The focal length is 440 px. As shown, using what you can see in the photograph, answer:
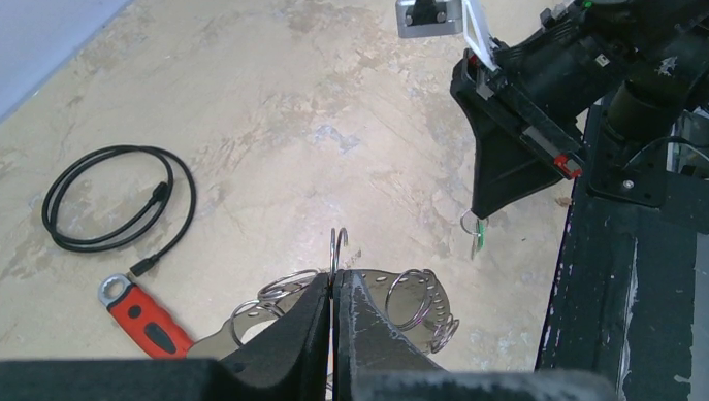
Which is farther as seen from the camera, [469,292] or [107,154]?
[107,154]

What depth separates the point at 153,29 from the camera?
679mm

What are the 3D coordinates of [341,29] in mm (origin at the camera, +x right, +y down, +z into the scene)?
(-19, -245, 636)

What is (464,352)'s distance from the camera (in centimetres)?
37.9

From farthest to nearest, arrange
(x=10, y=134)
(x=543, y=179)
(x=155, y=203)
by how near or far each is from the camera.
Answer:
(x=10, y=134) → (x=155, y=203) → (x=543, y=179)

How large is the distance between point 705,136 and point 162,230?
58.0 centimetres

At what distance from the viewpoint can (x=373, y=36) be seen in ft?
2.034

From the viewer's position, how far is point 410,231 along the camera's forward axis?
0.447 metres

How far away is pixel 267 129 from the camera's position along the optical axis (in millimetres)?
543

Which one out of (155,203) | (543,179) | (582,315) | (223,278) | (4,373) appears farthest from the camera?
(155,203)

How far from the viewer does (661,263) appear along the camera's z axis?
1.302 ft

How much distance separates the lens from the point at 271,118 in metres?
0.553

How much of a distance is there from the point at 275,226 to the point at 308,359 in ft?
1.294

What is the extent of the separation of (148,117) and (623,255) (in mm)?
568

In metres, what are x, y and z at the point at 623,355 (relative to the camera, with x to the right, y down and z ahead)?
(0.224, 0.128, 0.359)

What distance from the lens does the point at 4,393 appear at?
0.032 meters

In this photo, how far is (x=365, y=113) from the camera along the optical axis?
0.541 m

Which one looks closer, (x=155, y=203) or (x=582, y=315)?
(x=582, y=315)

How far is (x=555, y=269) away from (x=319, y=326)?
0.372 metres

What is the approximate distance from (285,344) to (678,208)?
47.4 cm

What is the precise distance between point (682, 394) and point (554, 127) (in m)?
0.249

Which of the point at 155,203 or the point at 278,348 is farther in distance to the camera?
the point at 155,203

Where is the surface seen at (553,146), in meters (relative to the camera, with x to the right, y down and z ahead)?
(0.128, -0.034, 0.281)
